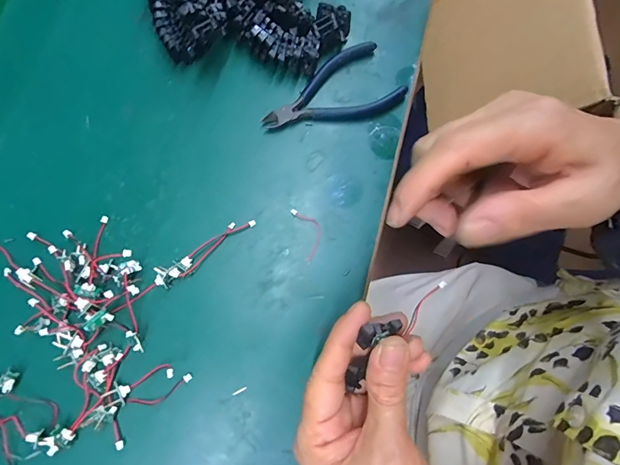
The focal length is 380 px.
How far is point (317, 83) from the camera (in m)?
0.302
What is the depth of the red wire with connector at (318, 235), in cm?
28.3
